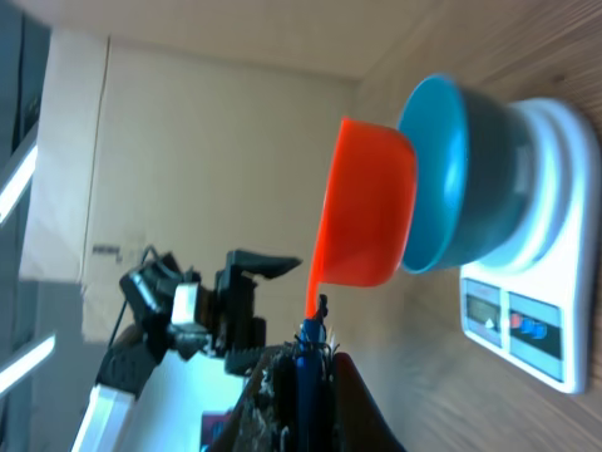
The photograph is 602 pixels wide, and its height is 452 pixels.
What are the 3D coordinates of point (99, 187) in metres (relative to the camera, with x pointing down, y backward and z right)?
(-0.096, -1.042, -0.503)

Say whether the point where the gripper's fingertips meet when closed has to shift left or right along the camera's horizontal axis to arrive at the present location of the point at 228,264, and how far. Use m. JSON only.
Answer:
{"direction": "left", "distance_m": 0.089}

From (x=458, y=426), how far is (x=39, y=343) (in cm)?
283.2

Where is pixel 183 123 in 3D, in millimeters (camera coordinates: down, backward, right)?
(-260, -1046, -296)

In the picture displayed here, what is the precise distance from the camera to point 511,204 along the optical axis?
287 millimetres

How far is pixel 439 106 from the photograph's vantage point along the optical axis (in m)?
0.37

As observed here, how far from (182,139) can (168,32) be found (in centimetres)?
26.3

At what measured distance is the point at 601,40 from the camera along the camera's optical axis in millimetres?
286

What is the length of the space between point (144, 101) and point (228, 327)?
2.510 ft

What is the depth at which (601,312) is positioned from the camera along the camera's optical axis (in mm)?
268

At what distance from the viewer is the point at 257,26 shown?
31.42 inches

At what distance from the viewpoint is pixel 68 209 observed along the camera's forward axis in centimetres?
103.8

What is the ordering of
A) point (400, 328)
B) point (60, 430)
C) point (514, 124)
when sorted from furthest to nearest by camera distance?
point (60, 430) > point (400, 328) > point (514, 124)

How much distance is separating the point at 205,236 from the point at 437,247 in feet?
2.65

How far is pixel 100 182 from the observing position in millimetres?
1040

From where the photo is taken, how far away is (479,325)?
0.39 meters

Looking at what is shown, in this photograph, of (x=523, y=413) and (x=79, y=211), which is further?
(x=79, y=211)

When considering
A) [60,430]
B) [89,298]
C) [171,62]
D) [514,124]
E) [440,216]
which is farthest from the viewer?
[60,430]

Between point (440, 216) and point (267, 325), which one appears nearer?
point (440, 216)

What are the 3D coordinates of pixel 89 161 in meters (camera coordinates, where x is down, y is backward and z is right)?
(-0.160, -1.028, -0.521)

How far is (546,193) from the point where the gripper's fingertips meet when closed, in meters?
0.26

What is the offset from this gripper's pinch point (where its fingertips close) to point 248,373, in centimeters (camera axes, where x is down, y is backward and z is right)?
(12.2, -34.2, -5.9)

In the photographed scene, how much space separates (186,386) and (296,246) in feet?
6.80

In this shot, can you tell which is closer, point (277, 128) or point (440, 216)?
point (440, 216)

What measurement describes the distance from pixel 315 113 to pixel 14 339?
2493 millimetres

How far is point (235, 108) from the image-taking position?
1.06m

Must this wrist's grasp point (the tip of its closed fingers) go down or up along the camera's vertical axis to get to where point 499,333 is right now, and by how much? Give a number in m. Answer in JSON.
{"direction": "down", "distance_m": 0.061}
